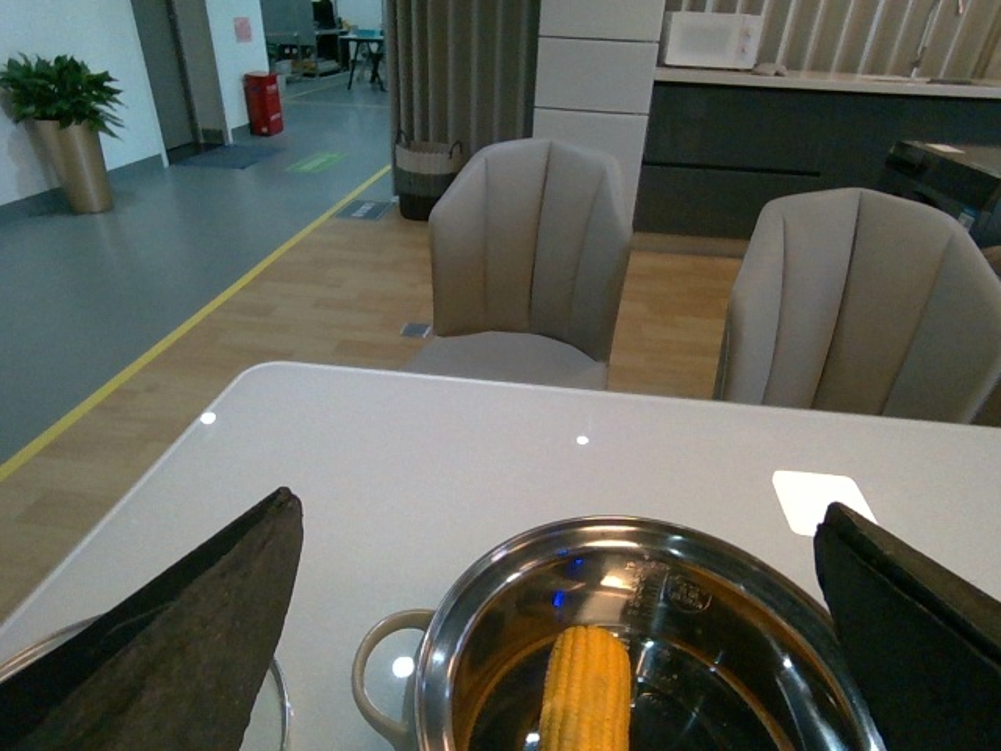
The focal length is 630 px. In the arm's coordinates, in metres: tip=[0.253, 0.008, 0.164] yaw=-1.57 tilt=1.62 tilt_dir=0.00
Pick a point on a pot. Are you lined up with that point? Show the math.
Pot: at (471, 628)
Going straight down, the gripper lands: below the picture
Offset right in the picture ≈ -0.016 m
Offset up in the picture ≈ 0.167 m
Picture right, in the arm's axes = (cos(yaw), sin(yaw)) = (cos(-1.57), sin(-1.57)) = (0.001, -1.000)
Picture up, in the arm's axes = (-sin(yaw), cos(yaw)) = (1.000, 0.001)
Move = offset right × picture right + offset up × picture up = -0.016 × (0.001, -1.000) + 0.167 × (1.000, 0.001) = (0.167, 0.016) m
New position = tip + move = (0.253, 0.008) + (0.167, 0.016) = (0.420, 0.024) m
Length of the move = √(0.167² + 0.016²) = 0.168 m
Lined up (within 0.02 m)? 0.168 ≥ 0.02, so no
